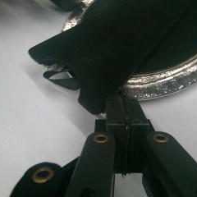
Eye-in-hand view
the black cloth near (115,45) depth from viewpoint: 12.1 centimeters
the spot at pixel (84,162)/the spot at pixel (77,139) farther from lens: The spot at pixel (77,139)
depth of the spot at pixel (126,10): 15.1 centimeters
